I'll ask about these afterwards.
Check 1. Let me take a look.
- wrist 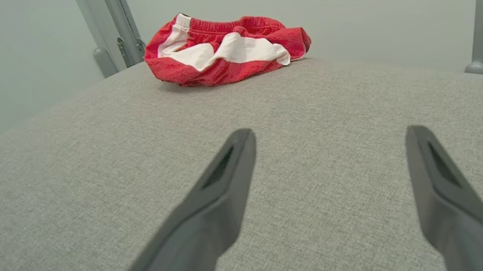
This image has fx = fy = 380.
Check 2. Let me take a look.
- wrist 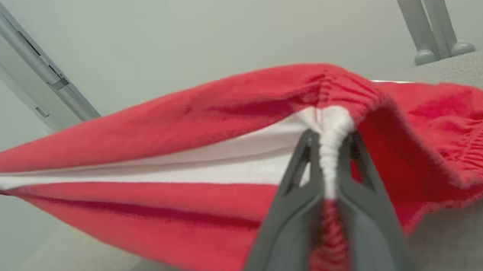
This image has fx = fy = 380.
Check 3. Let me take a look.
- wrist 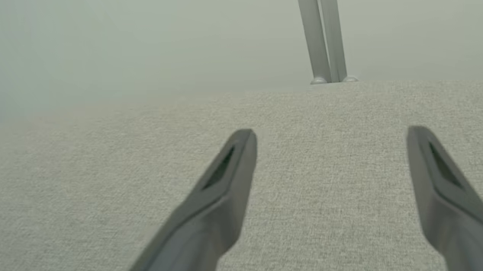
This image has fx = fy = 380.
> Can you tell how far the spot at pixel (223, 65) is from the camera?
86.6 cm
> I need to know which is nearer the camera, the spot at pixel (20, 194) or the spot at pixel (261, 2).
The spot at pixel (20, 194)
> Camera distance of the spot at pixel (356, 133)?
34.0 cm
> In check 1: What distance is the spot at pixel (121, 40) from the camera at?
125.8 cm
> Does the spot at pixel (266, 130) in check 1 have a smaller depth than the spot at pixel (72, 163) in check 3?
Yes
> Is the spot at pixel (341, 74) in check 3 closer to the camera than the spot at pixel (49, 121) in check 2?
Yes
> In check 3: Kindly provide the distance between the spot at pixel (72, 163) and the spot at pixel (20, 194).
5.2 cm
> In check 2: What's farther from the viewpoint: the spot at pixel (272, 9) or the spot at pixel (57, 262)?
The spot at pixel (272, 9)
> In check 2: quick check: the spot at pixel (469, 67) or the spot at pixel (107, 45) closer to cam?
The spot at pixel (469, 67)
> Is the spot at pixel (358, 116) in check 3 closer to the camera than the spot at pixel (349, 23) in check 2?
Yes
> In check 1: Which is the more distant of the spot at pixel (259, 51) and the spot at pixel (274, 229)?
The spot at pixel (259, 51)
